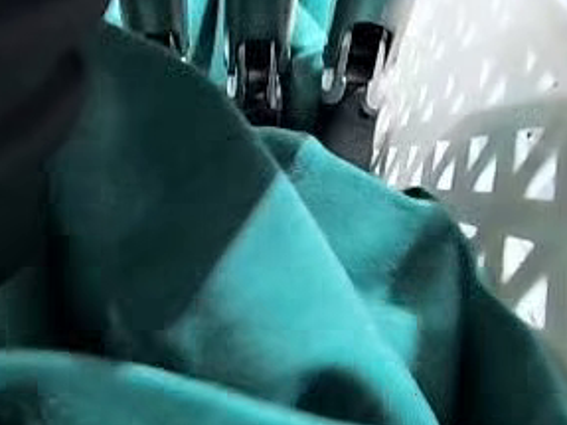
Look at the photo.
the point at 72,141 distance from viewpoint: 3 in
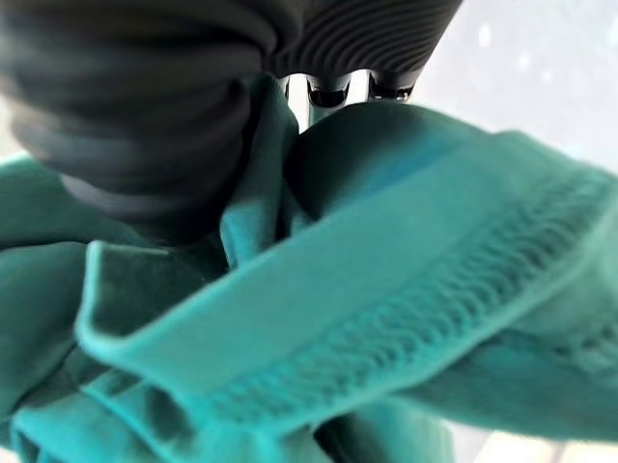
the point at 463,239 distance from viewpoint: 3 in
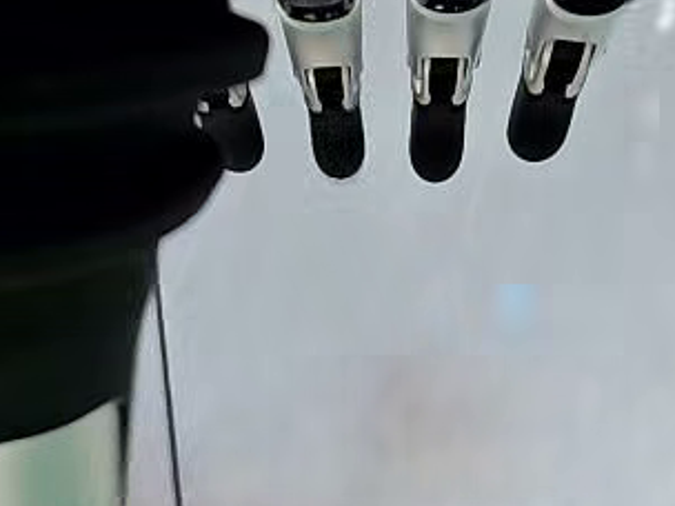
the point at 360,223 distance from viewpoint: 22 in
